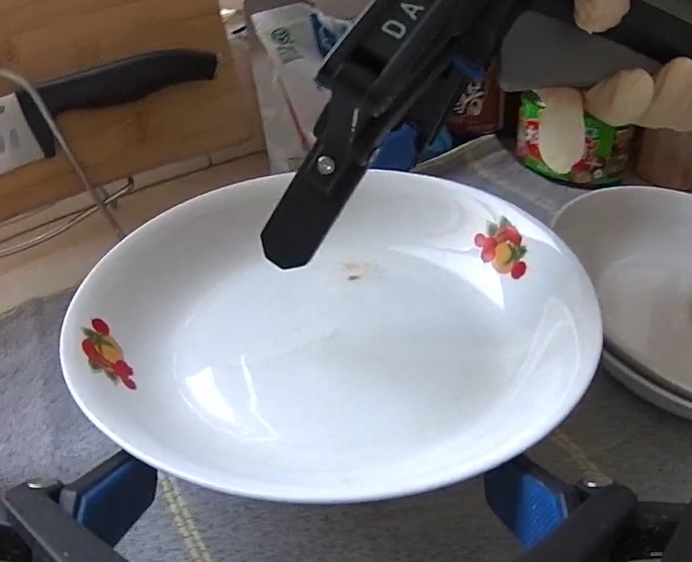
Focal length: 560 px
1. Find the real distance, not the image one, between the spot at pixel (19, 322) and the spot at pixel (353, 248). Use a full sentence.
Going straight from the spot at pixel (19, 322) to the spot at pixel (353, 248) covers 22 centimetres.
2. how far away is the spot at pixel (579, 530) from the camera in this shot
Use a full sentence.
The spot at pixel (579, 530) appears at a camera distance of 8 centimetres.
3. Please report the distance between the lens and the spot at pixel (353, 248). Use a full sentence.
The distance from the camera to the spot at pixel (353, 248) is 23 centimetres.
4. what's the real distance the spot at pixel (336, 336) to the spot at pixel (516, 366)
Use a full sentence.
In the real scene, the spot at pixel (336, 336) and the spot at pixel (516, 366) are separated by 6 centimetres, point to point.
5. What is the depth value of the spot at pixel (293, 258)? Use a full sentence.
In this image, the depth of the spot at pixel (293, 258) is roughly 18 centimetres.
6. I want to know how far the spot at pixel (336, 336) is from the camera. Use a full sentence.
From the lens, the spot at pixel (336, 336) is about 19 centimetres away.
7. What distance is the spot at pixel (19, 322) from the camera at? Use a full sentence.
The spot at pixel (19, 322) is at a depth of 30 centimetres.
8. Which one's further back, the spot at pixel (516, 366) or the spot at pixel (99, 398)? Use a full sentence.
Comparing the spot at pixel (516, 366) with the spot at pixel (99, 398), the object at greater depth is the spot at pixel (516, 366).
